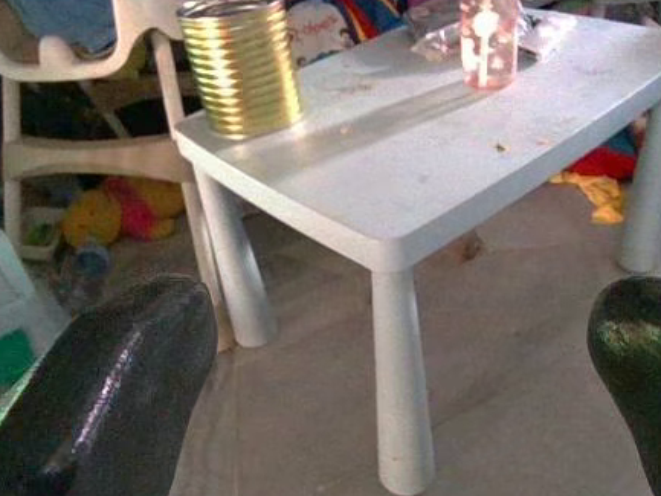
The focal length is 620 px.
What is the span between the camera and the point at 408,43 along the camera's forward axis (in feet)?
3.688

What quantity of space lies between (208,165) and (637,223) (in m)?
0.794

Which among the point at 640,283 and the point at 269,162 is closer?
the point at 640,283

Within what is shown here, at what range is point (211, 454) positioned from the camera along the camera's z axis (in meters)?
1.027

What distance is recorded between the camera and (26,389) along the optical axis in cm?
6.8

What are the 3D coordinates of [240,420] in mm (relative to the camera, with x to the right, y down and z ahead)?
(-156, 300, 1073)

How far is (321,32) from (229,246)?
1.683 ft

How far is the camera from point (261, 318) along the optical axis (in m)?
1.171

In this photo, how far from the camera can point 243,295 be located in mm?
1129

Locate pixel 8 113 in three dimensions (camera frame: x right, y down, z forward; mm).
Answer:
(-649, -270, 1298)

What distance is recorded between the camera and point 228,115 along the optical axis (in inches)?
35.71

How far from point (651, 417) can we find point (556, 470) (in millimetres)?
918

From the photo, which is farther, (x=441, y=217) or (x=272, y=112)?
(x=272, y=112)

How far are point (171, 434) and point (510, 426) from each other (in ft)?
3.193

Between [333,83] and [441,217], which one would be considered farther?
[333,83]

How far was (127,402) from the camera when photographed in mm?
70

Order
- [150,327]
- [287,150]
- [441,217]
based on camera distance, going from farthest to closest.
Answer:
[287,150] > [441,217] > [150,327]

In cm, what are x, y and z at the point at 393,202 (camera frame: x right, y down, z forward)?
(7.2, -5.2, 71.7)

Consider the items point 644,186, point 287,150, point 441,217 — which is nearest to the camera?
point 441,217

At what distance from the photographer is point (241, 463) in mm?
1004

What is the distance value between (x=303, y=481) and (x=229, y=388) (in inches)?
9.87

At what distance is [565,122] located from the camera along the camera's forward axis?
0.801m

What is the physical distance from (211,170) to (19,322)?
0.406 meters
